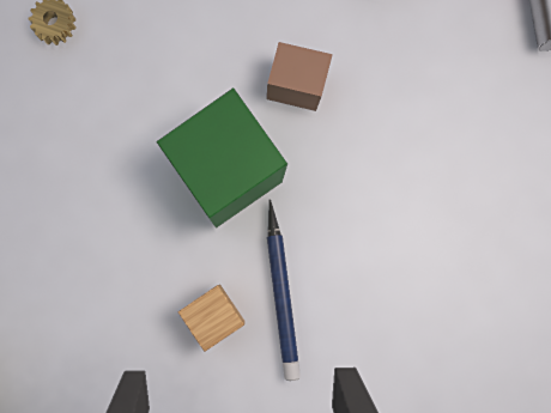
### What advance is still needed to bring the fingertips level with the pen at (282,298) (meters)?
0.134 m.

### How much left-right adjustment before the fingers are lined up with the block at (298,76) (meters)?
Best guess: 0.036 m right.

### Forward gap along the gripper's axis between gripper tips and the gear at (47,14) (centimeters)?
That'd be 22.5 cm.

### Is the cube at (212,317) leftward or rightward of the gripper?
Left, no doubt.

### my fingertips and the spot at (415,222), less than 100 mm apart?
no

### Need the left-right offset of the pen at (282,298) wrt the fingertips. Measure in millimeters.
Probably 28 mm right.

